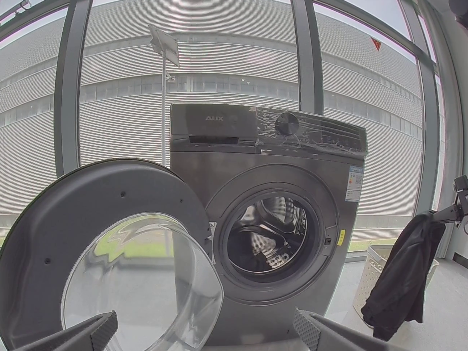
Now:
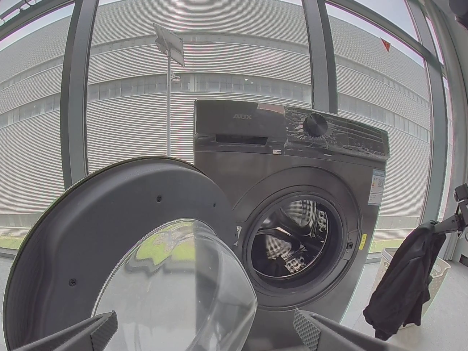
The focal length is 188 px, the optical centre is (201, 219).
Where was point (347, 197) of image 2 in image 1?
[323, 194]
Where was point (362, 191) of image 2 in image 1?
[338, 187]
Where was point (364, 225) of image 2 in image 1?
[342, 221]
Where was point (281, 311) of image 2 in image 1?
[262, 305]
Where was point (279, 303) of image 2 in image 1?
[259, 297]
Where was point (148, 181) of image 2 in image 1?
[112, 179]
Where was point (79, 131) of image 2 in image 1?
[73, 132]
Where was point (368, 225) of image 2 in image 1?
[347, 222]
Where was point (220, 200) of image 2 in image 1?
[189, 196]
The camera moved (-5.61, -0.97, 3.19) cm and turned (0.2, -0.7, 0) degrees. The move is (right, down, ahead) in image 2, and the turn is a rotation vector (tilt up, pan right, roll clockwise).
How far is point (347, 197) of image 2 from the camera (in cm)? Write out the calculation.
Match in image 1: (323, 194)
Lens distortion: too large to triangulate
Depth ≈ 45.9 cm
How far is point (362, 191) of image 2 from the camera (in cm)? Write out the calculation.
Match in image 1: (338, 187)
Lens distortion: too large to triangulate
Depth ≈ 44.8 cm
